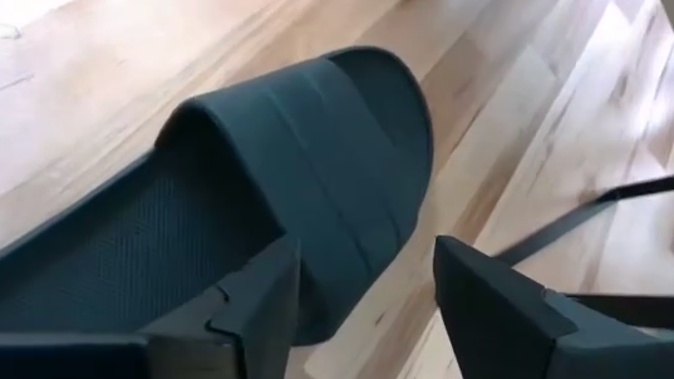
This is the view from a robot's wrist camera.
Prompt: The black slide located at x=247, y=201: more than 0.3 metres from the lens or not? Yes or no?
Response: no

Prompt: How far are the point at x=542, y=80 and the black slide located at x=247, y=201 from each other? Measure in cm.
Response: around 26.5 centimetres

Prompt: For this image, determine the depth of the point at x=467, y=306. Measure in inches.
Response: around 3.3 inches

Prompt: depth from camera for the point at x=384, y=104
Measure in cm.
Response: around 18.0 centimetres

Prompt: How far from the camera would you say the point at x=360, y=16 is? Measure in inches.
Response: around 9.3 inches

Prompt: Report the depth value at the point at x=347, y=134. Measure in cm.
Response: around 15.3 centimetres

